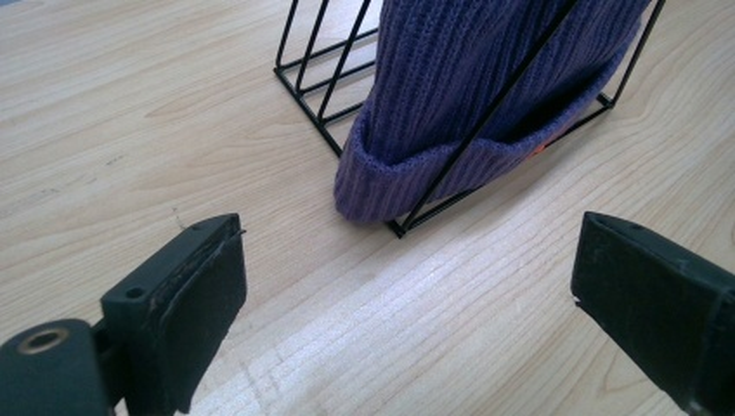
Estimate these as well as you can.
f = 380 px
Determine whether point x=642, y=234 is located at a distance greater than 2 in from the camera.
Yep
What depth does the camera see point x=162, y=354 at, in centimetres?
About 6.3 cm
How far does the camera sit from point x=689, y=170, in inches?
About 9.6 in
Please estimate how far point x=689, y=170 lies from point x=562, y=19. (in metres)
About 0.184 m
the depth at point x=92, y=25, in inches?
About 11.7 in
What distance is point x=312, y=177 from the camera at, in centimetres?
About 23.3 cm
